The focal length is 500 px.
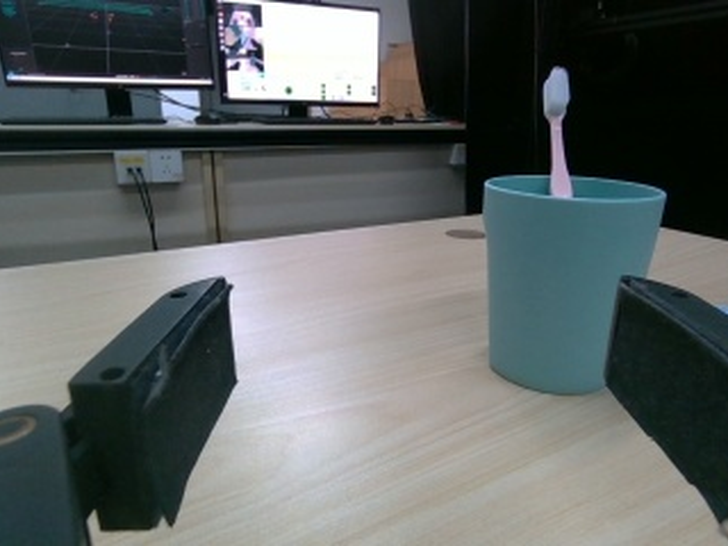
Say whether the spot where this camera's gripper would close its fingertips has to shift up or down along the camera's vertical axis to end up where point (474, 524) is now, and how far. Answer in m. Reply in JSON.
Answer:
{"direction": "down", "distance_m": 0.080}

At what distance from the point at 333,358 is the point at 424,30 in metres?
2.129

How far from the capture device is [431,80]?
213.3 centimetres

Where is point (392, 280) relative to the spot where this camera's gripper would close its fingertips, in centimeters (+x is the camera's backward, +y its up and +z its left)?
(-30.1, 0.1, -1.3)

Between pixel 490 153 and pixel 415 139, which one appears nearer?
pixel 415 139

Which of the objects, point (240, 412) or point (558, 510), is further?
point (240, 412)

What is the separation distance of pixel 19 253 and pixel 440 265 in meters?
1.222

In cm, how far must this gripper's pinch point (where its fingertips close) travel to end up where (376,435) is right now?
12.3

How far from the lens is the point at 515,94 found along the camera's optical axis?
4.685 ft

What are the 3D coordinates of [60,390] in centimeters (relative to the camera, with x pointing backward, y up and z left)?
(-25.3, -6.0, 15.5)

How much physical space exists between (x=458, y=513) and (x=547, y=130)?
144.5cm

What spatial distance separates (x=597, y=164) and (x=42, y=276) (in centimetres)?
144.2

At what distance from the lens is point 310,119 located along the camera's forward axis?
175.0cm

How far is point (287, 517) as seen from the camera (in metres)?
0.174

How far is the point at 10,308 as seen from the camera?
35.5cm

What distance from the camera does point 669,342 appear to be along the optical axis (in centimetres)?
8.1

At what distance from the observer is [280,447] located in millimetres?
210

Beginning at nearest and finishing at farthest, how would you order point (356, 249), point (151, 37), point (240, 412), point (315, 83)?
point (240, 412), point (356, 249), point (151, 37), point (315, 83)

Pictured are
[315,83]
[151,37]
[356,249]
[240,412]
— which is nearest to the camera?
[240,412]

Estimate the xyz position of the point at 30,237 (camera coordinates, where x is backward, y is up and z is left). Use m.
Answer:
(-1.247, 0.089, 0.838)

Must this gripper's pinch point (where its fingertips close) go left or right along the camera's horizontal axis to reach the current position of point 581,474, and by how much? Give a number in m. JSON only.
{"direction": "right", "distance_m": 0.075}

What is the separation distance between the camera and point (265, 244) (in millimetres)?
523

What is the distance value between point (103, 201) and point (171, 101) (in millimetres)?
538

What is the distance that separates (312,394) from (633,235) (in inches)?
6.63

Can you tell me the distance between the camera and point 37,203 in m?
1.236

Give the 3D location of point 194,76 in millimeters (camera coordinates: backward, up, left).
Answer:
(-1647, 655, 563)

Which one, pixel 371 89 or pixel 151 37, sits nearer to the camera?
pixel 151 37
